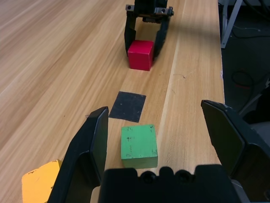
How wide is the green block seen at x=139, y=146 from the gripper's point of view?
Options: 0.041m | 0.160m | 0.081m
0.041m

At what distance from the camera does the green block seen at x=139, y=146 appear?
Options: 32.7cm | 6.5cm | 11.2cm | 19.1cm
19.1cm

